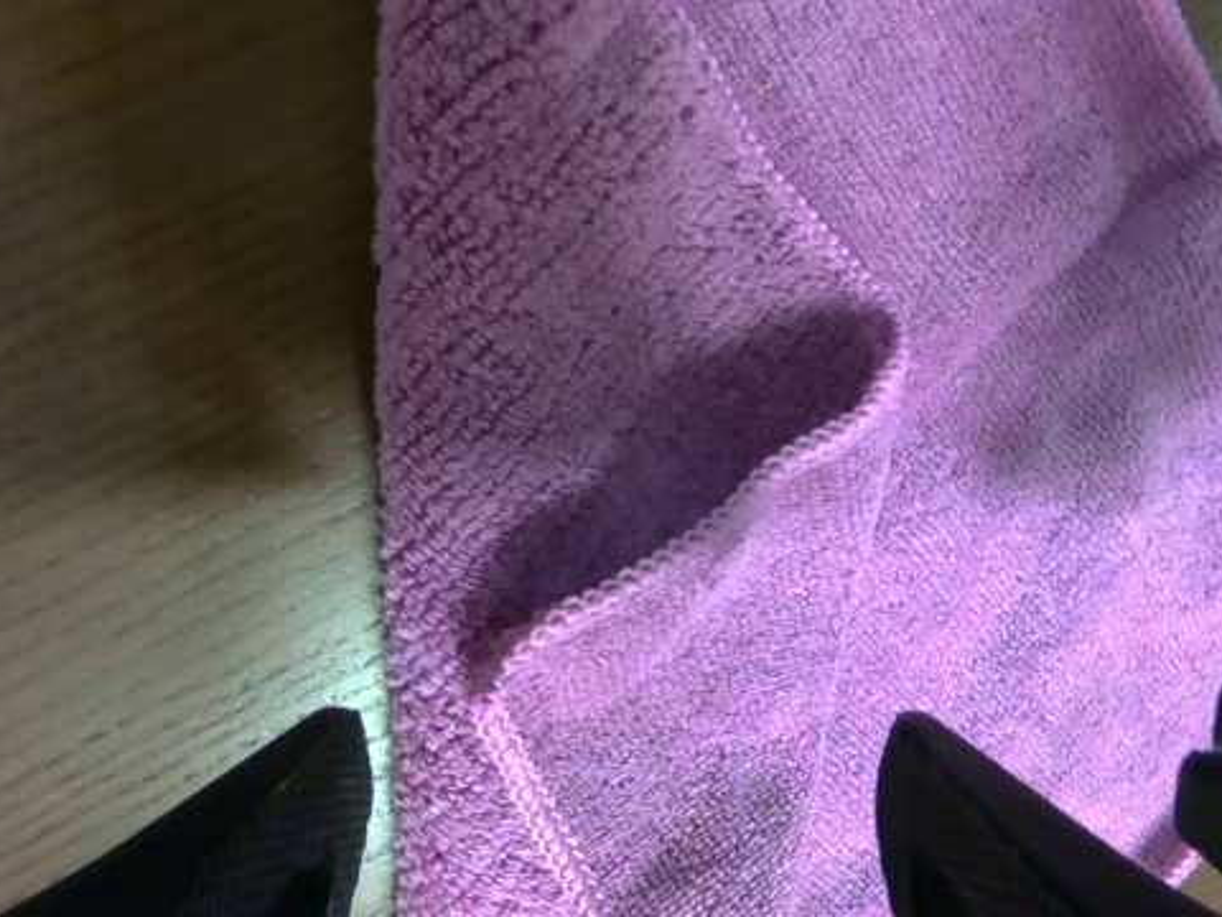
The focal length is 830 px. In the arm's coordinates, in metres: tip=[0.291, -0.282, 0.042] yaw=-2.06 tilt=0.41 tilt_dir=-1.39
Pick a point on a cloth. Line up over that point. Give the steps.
Cloth: pixel (869, 444)
Spot straight below the gripper: (544, 646)
Error right in the image: about 0.052 m
Error up in the image: about 0.029 m
Image right, in the arm's axes = (cos(yaw), sin(yaw)) = (cos(-2.06), sin(-2.06)) = (-0.470, -0.883)
Image up, in the arm's axes = (-sin(yaw), cos(yaw)) = (0.883, -0.470)
Move = error right * image right + error up * image up = 0.052 * (-0.470, -0.883) + 0.029 * (0.883, -0.470) = (0.001, -0.060) m
New position = tip + move = (0.291, -0.282) + (0.001, -0.060) = (0.292, -0.342) m
Length of the move = sqrt(0.001^2 + (-0.060)^2) = 0.060 m
Lined up to begin with (within 0.02 m)? 0.060 >= 0.02, so no
